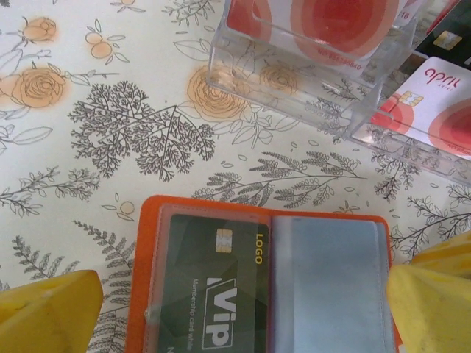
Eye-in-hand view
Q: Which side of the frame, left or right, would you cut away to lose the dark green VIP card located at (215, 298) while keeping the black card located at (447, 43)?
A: left
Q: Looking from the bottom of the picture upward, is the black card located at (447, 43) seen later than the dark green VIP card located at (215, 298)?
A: yes
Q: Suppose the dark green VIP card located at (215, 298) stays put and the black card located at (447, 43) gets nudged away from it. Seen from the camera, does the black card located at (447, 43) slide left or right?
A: right
